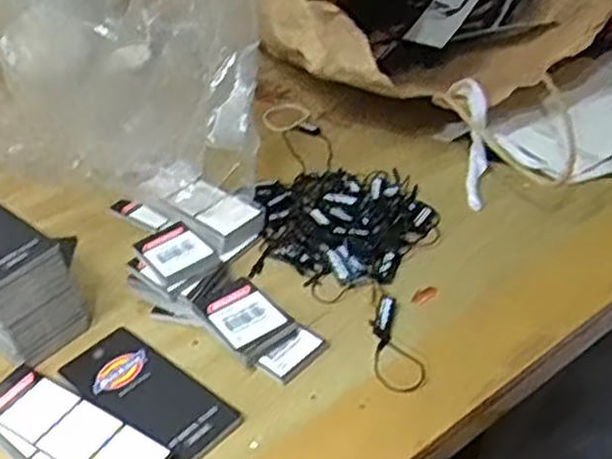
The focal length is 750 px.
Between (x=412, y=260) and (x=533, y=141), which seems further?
(x=533, y=141)

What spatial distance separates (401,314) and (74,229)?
251mm

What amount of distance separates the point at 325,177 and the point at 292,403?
0.195 metres

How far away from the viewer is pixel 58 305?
43.0cm

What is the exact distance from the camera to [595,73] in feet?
2.048

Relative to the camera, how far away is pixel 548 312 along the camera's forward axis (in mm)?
439

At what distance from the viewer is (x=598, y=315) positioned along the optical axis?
0.439m

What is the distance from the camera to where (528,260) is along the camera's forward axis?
474 mm

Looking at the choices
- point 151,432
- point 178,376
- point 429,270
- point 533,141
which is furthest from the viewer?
point 533,141

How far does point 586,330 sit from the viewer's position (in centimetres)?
43.3

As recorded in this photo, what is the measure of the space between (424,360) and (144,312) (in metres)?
0.174

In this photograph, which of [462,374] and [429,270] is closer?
[462,374]

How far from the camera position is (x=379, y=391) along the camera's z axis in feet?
1.317

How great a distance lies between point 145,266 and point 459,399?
0.203 m

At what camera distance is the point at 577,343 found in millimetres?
432

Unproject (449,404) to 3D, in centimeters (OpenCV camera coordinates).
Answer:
(7.4, 9.1, 39.3)

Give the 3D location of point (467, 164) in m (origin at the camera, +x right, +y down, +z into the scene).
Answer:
(0.116, -0.046, 0.558)

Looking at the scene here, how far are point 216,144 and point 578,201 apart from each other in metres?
0.245

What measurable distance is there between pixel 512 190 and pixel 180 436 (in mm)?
289

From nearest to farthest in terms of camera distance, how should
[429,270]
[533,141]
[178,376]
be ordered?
[178,376]
[429,270]
[533,141]

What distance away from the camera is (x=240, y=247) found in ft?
1.649

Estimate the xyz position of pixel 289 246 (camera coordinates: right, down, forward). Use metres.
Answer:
(-0.011, 0.011, 0.498)

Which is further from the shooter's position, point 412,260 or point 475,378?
point 412,260
